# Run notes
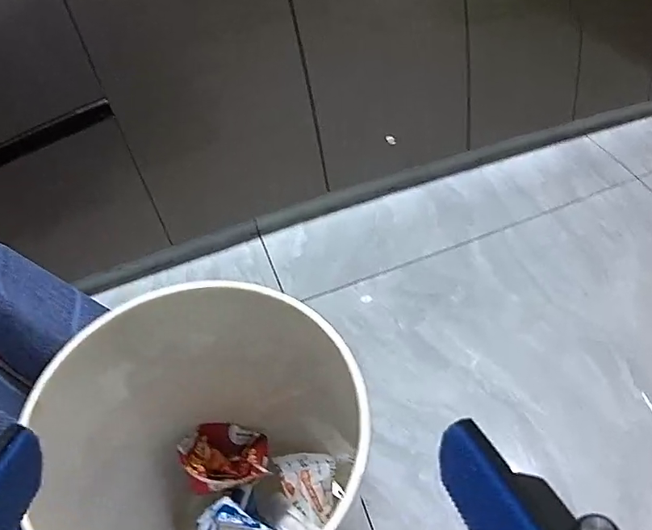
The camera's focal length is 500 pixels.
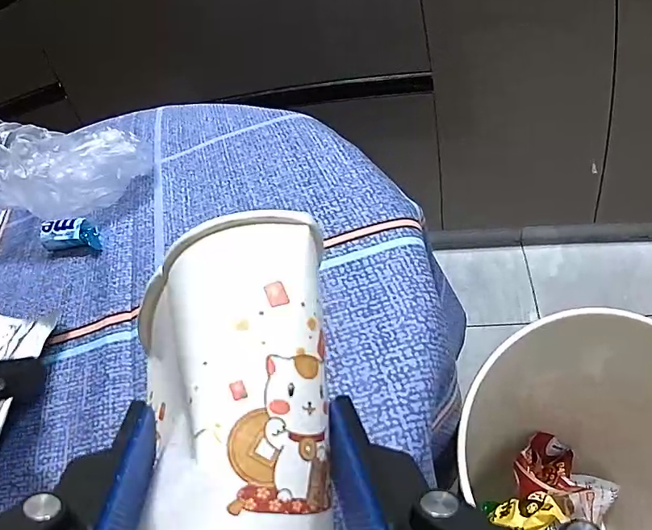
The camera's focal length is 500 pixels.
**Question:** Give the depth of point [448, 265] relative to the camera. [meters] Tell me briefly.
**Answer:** That's 1.018m.

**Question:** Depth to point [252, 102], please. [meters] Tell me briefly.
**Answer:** 0.837m.

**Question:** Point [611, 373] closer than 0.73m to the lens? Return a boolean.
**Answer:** True

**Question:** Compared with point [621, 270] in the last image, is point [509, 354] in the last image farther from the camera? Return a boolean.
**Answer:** False

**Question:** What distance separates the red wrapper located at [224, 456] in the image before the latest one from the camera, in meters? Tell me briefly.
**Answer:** 0.385m, roughly.

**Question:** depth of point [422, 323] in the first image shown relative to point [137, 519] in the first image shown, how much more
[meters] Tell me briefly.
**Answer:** Just about 0.512m.

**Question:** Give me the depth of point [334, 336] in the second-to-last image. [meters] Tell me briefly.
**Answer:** 0.252m, roughly.

